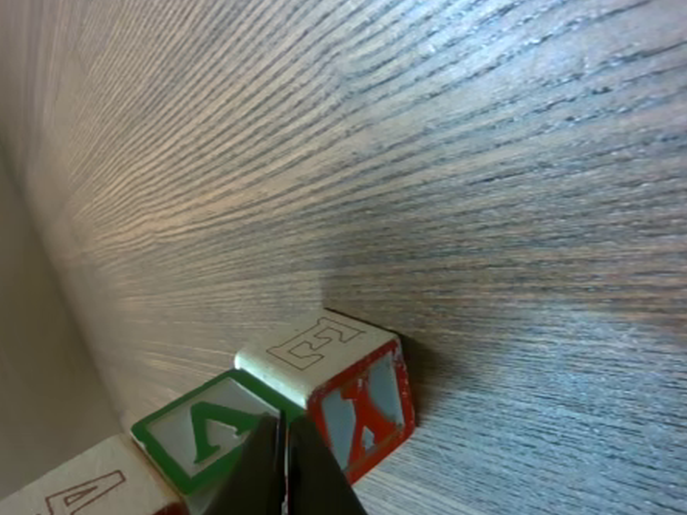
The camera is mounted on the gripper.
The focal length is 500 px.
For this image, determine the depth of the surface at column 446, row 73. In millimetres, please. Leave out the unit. 86
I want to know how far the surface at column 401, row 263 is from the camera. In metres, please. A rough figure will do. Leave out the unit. 0.11
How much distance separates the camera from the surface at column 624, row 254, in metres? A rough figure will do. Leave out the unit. 0.08
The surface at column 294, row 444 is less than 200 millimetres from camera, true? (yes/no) Yes.
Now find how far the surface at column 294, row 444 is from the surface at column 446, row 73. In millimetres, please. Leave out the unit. 65
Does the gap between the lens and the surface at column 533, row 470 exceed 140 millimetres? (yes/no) No.
